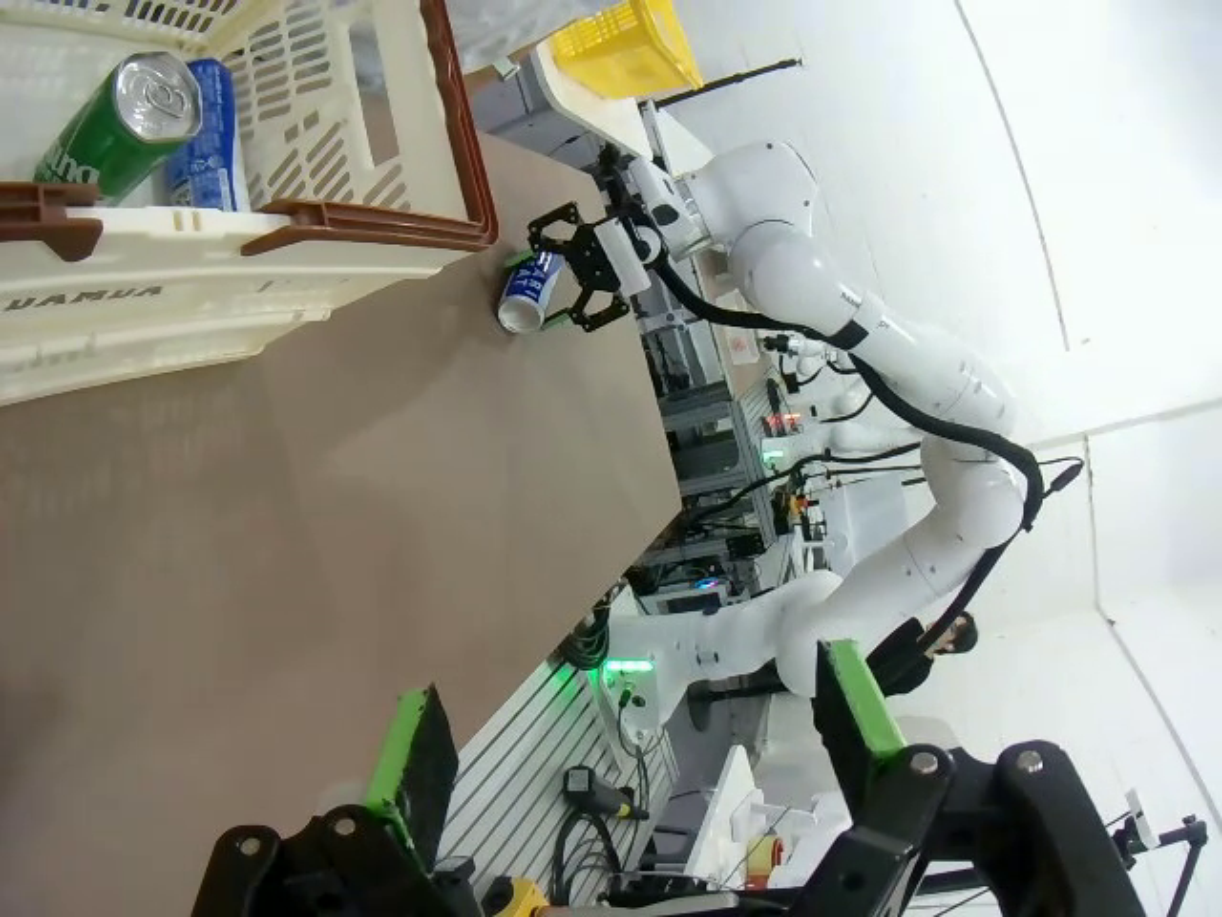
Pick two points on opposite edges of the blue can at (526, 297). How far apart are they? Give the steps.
Real span ~ 9.4 cm
Opposite edges: (515, 331), (542, 253)
Apparent span = sqrt((542 - 515)**2 + (331 - 253)**2) = 83 px
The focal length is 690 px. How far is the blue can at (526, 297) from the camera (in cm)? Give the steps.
Depth = focal length * real span / apparent span = 690 * 9.4 / 83 = 78.1 cm
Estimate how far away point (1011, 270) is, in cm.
356.1
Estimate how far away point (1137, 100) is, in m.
2.894
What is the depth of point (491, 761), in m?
0.786
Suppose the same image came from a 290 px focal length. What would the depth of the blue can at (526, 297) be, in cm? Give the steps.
Depth = focal length * real span / apparent span = 290 * 9.4 / 83 = 32.8 cm
